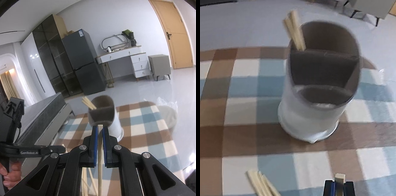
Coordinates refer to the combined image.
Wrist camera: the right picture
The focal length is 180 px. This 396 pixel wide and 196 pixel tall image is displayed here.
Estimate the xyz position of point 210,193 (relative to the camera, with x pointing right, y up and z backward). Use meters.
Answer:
(-0.148, -0.138, -0.243)

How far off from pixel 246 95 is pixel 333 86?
0.610 ft

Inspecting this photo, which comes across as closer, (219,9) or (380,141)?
(380,141)

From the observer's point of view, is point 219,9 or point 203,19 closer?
point 203,19

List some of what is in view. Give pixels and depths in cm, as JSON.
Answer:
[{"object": "white utensil holder", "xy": [315, 106], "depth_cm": 25.1}]

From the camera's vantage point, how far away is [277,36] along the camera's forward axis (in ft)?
3.923

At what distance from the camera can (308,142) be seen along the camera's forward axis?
33.1 centimetres

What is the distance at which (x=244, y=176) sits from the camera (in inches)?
10.70

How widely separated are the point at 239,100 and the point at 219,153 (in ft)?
0.389

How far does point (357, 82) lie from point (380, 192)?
207 mm

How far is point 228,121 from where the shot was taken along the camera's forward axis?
333mm

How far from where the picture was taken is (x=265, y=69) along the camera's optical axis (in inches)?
17.28

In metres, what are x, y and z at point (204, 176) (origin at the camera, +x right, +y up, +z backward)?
(-0.162, -0.116, -0.259)

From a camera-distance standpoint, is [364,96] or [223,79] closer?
[223,79]

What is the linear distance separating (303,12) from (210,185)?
1.579m

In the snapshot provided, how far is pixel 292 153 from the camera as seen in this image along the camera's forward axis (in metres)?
0.312

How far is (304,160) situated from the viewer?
306 millimetres

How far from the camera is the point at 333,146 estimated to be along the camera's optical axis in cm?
33.3
